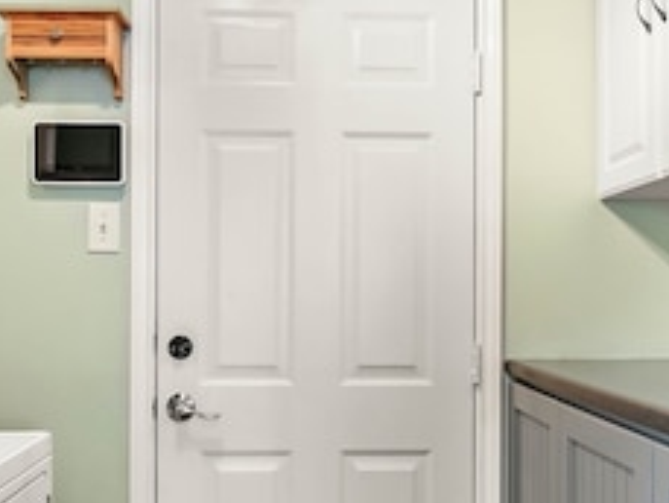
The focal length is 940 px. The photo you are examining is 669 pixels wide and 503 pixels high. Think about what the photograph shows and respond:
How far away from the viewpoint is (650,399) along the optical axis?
4.94 ft

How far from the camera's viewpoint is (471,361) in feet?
7.75

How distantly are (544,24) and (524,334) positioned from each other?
0.79 metres

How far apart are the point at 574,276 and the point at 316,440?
0.78 m

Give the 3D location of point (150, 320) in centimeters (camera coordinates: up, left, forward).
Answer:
(-17, 45, 231)

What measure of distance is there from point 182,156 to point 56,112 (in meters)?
0.32

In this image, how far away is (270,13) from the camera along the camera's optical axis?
7.76 ft

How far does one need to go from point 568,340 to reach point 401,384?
0.44m

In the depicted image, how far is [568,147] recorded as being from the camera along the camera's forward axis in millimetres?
2411

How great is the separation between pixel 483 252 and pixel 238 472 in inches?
32.5

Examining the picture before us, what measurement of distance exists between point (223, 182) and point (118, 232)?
0.29 metres

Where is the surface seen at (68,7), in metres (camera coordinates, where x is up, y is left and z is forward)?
(0.59, 0.65, 2.31)

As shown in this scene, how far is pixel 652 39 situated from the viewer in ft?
6.81

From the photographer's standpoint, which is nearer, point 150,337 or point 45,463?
point 45,463

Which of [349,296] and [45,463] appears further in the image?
[349,296]

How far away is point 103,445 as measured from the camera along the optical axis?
2.31 m

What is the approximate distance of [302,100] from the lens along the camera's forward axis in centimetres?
236

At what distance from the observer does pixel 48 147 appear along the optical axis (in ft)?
7.55

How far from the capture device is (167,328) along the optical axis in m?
2.33

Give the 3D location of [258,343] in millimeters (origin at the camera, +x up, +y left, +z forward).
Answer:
(-232, 189, 2338)
